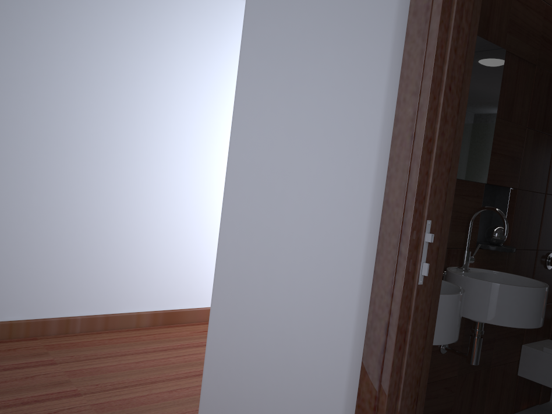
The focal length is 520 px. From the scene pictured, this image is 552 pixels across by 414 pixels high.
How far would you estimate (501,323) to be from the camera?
2034 mm

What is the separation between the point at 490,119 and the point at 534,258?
3.08 ft

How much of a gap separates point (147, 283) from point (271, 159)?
2451 mm

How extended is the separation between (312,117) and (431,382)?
5.20 ft

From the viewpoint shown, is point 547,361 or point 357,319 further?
point 547,361

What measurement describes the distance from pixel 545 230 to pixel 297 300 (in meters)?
2.10

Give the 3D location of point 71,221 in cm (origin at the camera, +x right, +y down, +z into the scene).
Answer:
(-131, 9, 333)

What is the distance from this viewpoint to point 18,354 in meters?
2.95

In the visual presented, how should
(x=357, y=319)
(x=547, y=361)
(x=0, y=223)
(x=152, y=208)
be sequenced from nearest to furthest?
(x=357, y=319)
(x=547, y=361)
(x=0, y=223)
(x=152, y=208)

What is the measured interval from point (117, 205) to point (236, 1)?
175cm

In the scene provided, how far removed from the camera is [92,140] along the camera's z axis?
3.35 m

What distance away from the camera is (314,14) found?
142 cm

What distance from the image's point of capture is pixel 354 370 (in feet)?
4.00

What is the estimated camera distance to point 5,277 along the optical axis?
10.3 ft

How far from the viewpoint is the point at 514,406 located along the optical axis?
9.59ft

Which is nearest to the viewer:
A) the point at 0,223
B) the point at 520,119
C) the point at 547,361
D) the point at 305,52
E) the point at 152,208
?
the point at 305,52

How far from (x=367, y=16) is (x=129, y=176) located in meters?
2.59

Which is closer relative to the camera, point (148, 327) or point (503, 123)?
point (503, 123)

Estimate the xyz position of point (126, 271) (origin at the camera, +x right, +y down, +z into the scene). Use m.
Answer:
(-1.04, 0.45, 3.60)

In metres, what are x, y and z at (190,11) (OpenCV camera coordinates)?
(-0.60, -1.37, 3.66)

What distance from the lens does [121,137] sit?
3.47 meters

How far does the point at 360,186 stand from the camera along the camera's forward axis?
124cm

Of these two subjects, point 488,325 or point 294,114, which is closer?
point 294,114
